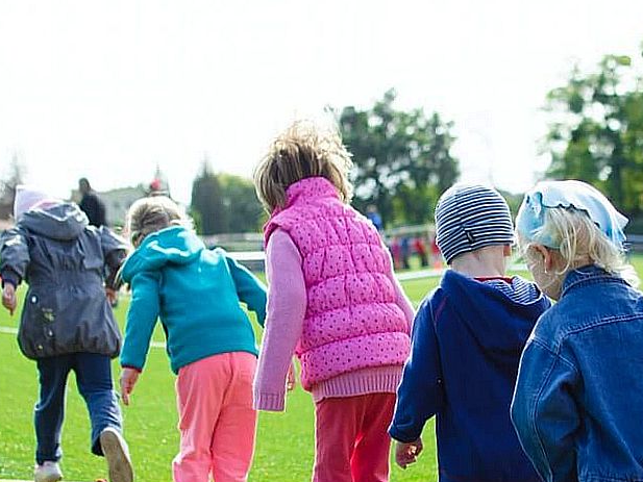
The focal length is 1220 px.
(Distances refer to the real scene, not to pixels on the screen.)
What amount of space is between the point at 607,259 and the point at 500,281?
74 cm

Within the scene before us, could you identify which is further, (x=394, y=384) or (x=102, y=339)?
(x=102, y=339)

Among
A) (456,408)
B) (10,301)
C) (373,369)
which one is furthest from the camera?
(10,301)

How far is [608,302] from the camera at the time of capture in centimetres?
347

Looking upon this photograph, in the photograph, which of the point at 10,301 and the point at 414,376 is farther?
the point at 10,301

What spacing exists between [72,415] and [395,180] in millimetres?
63442

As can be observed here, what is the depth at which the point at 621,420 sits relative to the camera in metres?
3.31

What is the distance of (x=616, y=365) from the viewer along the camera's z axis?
336cm

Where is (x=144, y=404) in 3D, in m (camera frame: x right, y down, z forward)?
(-1.64, 1.51, 11.30)

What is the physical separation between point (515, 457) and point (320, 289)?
140 cm

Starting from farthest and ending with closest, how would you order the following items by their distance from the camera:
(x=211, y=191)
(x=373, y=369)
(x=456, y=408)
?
1. (x=211, y=191)
2. (x=373, y=369)
3. (x=456, y=408)

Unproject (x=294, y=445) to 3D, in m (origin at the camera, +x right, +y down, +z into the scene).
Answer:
(-0.21, 1.58, 9.39)

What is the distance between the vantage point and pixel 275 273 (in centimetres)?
521

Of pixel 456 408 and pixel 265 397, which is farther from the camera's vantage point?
pixel 265 397

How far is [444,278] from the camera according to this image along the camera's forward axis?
4222 millimetres

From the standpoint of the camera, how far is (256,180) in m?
5.53

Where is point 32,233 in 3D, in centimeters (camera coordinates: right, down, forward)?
(-176, -4, 757)

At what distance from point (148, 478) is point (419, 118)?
66174 millimetres

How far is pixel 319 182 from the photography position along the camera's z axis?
5420mm

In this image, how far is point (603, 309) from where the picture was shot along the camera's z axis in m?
3.45

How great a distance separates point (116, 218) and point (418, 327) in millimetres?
29394

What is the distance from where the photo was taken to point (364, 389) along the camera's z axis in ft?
16.6

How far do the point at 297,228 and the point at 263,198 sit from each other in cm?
32
